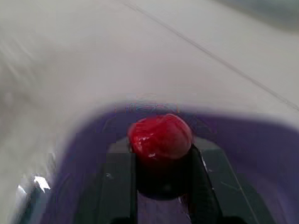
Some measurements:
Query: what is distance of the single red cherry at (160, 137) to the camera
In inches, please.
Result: 3
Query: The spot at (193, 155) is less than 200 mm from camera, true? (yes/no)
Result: Yes.
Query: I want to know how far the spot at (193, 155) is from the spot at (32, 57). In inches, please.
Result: 10
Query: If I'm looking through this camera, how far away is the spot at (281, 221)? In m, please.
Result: 0.17
